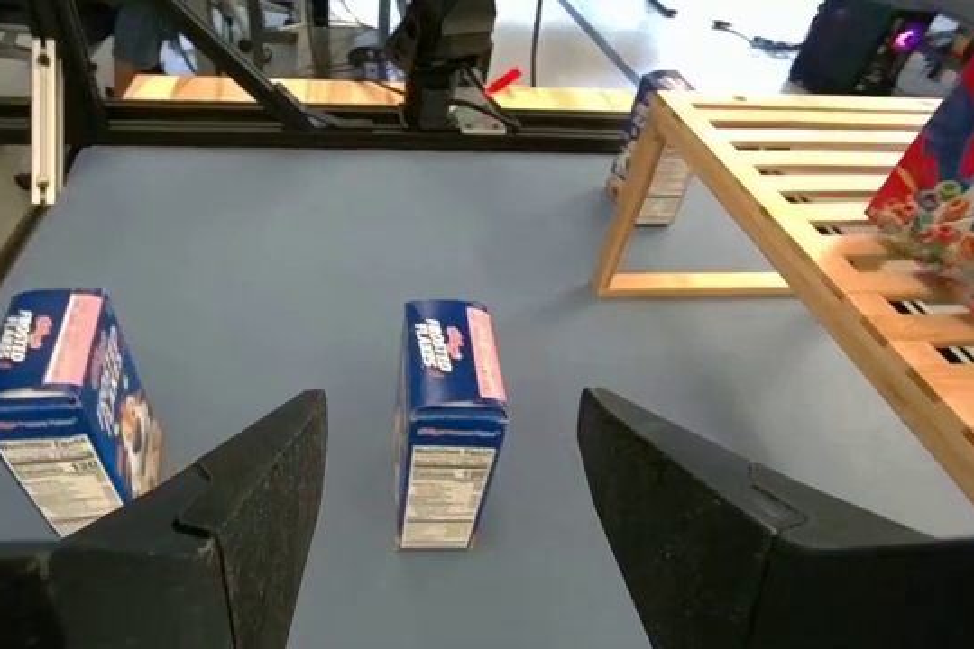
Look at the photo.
Prompt: I need the red cereal box at (929, 208) at the blue cereal box at (60, 408). Do I move it left or right in the picture?
A. right
B. left
Response: B.

Prompt: is the red cereal box at (929, 208) down or up from the blue cereal box at (60, 408) in the frame
A. up
B. down
Response: A.

Prompt: Quick check: if the gripper pushes 200 millimeters straight ahead, do the fingertips stop short of the blue cereal box at (60, 408)?
A. Yes
B. No
Response: B.

